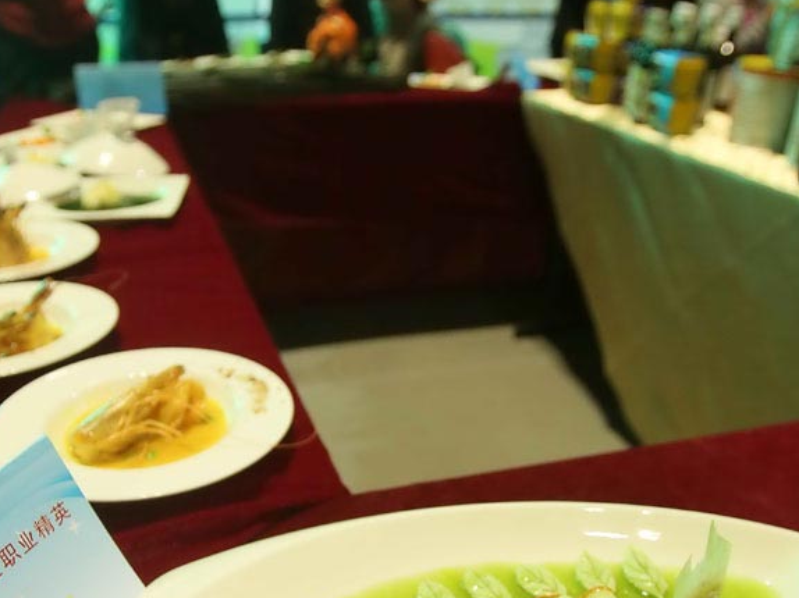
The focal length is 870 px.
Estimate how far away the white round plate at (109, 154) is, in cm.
186.0
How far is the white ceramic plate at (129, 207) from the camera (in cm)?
170.9
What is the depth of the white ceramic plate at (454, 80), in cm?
296.1
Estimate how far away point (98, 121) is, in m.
2.229
